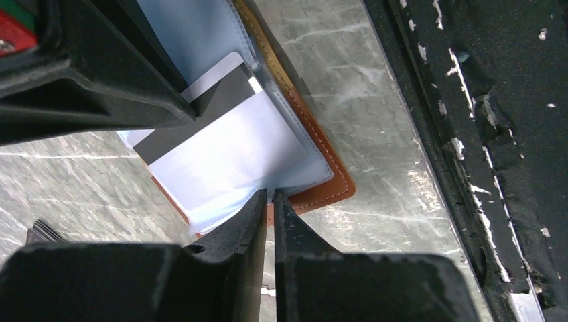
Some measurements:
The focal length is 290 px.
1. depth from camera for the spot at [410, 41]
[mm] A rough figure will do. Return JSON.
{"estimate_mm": 104}
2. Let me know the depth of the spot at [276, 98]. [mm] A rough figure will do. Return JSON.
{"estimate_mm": 125}
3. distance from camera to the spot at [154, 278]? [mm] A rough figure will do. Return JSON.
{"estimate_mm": 31}
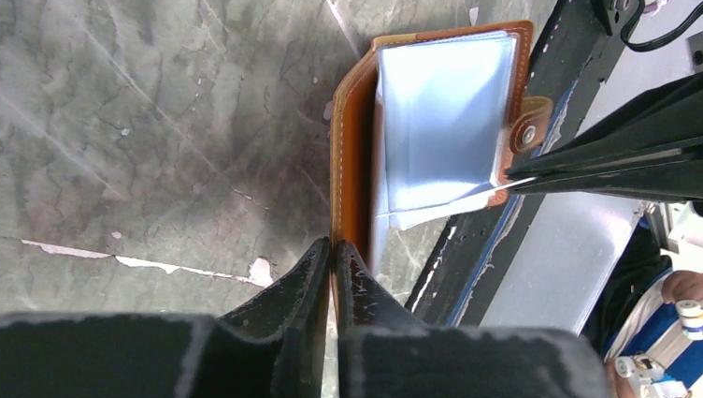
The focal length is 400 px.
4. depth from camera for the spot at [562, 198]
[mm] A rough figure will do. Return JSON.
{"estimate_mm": 398}
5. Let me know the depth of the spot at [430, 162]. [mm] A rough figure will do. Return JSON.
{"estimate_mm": 172}
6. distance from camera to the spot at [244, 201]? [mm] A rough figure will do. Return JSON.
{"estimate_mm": 168}
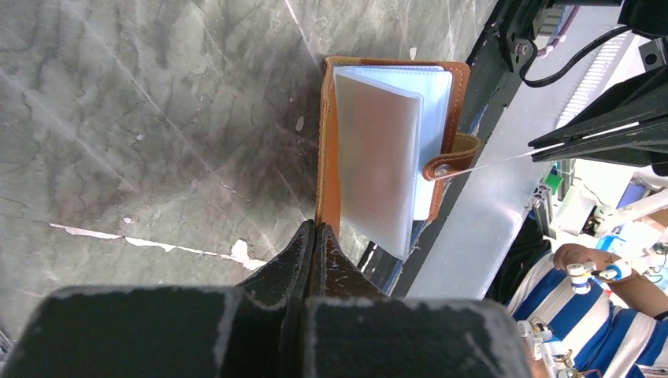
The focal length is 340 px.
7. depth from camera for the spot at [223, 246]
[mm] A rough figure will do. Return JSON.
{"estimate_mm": 186}
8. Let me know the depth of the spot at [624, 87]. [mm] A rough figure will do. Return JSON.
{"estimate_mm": 186}
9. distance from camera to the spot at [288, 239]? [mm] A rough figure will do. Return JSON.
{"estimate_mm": 221}
